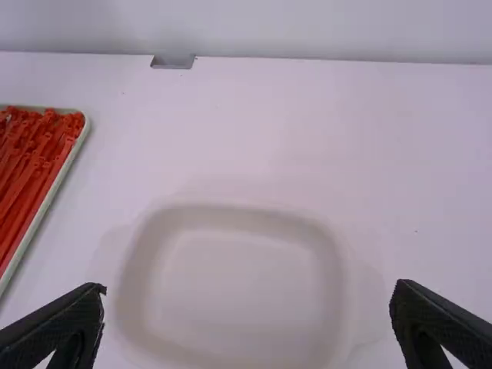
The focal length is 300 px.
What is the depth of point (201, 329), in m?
0.257
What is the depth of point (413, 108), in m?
0.381
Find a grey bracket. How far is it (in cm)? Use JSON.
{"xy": [173, 62], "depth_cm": 46.1}
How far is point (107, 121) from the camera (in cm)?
39.7
